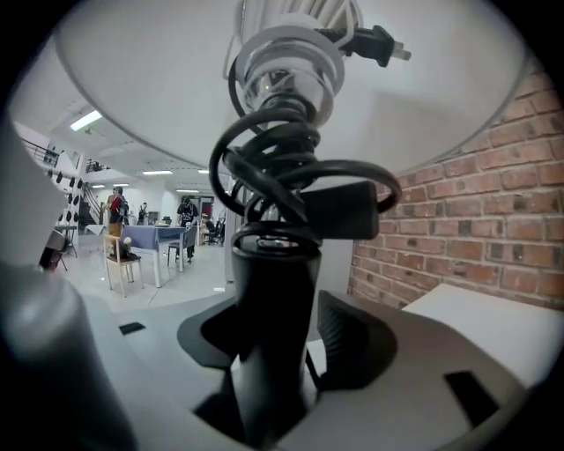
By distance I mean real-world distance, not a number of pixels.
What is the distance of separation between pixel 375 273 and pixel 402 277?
0.127 meters

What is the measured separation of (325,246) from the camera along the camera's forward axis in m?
0.535

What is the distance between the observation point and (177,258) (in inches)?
99.18

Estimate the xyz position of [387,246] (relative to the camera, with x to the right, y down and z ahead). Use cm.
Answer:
(42.1, 8.0, 46.9)

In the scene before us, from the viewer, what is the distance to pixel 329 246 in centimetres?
54.2

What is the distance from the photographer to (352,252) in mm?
579

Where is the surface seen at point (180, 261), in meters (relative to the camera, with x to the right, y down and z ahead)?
(-1.798, 0.592, 1.907)

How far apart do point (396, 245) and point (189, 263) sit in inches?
126.02

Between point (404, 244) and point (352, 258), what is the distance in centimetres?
28.6

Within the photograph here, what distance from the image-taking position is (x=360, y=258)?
23.64 inches

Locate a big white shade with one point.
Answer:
[133, 93]

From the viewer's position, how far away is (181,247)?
192.7 cm

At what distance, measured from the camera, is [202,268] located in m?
2.301

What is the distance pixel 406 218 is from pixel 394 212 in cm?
6.0

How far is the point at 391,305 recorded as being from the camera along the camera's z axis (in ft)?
1.310
